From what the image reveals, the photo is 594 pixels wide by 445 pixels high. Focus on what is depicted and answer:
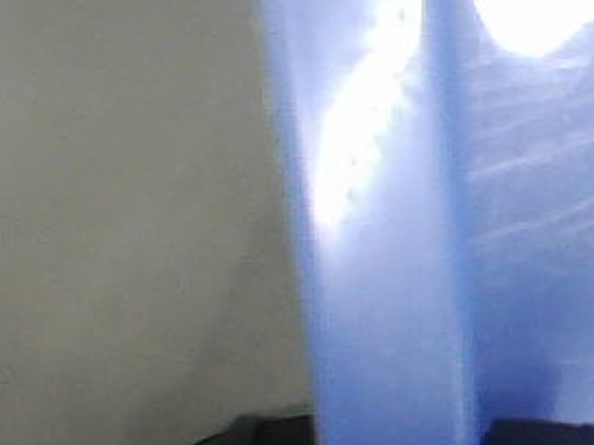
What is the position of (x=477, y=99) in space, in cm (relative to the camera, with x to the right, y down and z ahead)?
(2.1, -1.4, 12.5)

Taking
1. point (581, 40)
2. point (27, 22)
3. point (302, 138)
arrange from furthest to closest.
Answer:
point (27, 22) > point (581, 40) > point (302, 138)

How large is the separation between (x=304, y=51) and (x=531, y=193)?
50 millimetres

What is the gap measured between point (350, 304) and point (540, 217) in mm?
45

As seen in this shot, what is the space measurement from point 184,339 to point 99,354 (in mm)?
79

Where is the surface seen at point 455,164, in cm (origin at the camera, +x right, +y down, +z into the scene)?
(1.8, -0.6, 12.0)

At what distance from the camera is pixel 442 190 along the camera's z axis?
9.3cm

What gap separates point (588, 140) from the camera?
12.6 cm

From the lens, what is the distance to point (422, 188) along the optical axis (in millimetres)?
91

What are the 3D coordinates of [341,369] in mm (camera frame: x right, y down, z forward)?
(4, 13, 93)

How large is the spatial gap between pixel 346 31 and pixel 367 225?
16mm

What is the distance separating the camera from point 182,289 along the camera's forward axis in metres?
1.041

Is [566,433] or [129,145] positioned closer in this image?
[566,433]

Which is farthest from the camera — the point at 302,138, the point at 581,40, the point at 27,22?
the point at 27,22

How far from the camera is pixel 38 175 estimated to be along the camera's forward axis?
1.029 meters

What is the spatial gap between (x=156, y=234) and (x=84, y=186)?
7.9 cm

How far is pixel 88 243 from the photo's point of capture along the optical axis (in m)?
1.044

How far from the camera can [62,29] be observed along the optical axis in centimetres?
99.9

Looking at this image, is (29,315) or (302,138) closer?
(302,138)

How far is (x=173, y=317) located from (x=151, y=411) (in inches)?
3.59

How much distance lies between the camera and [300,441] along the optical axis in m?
0.103

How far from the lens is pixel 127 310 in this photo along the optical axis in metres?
1.033
